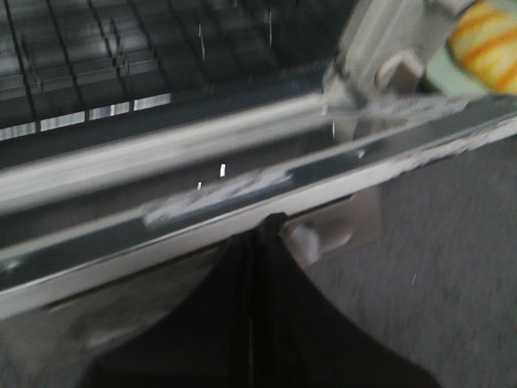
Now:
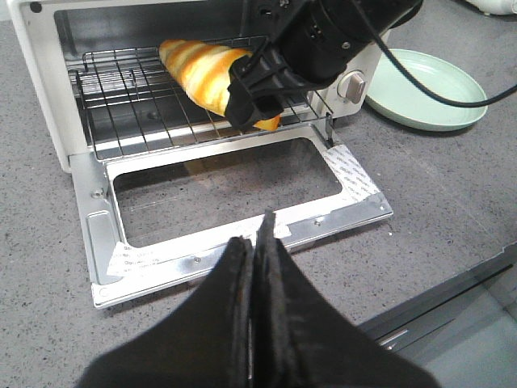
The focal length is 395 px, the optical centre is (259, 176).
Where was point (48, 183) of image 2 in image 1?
out of view
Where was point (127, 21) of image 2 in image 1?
out of view
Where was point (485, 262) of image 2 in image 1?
out of view
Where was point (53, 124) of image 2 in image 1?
out of view
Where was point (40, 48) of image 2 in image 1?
out of view
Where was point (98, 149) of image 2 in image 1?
out of view
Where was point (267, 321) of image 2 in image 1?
on the gripper
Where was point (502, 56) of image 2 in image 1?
out of view
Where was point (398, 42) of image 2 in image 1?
out of view
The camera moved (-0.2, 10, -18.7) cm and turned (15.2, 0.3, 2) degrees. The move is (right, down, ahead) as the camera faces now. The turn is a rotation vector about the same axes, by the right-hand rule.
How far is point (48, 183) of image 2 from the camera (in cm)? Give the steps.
Match in image 1: out of view, so can't triangulate
Depth ≈ 41.6 cm
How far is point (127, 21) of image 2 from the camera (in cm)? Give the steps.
Match in image 1: out of view, so can't triangulate
Depth ≈ 49.4 cm
